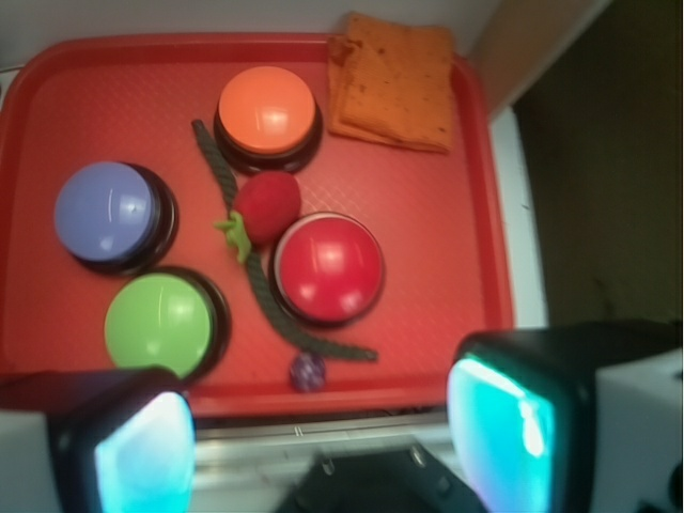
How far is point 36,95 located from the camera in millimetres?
276

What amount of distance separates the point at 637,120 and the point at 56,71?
47.1 cm

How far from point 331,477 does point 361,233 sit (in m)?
0.158

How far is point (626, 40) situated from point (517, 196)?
0.141 meters

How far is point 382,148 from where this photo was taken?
0.962 feet

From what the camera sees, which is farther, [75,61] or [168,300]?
[75,61]

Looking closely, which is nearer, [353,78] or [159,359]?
[159,359]

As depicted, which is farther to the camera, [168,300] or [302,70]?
[302,70]

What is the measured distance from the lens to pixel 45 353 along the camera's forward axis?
242 mm

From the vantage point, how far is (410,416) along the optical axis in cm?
25.4

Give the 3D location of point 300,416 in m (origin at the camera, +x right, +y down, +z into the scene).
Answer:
(-0.017, 0.110, 0.249)

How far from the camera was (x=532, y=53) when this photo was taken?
233 millimetres

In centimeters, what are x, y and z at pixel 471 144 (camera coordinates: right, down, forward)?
(12.5, -9.9, 29.5)

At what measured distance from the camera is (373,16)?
27.8cm

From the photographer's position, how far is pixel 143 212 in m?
0.240

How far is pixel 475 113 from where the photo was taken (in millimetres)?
295

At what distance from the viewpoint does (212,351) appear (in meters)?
0.236

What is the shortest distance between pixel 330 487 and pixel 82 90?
0.359m

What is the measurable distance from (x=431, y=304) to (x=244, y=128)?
191mm

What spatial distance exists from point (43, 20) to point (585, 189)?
1.565 feet

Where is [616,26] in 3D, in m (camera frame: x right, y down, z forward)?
(0.220, -0.178, 0.232)
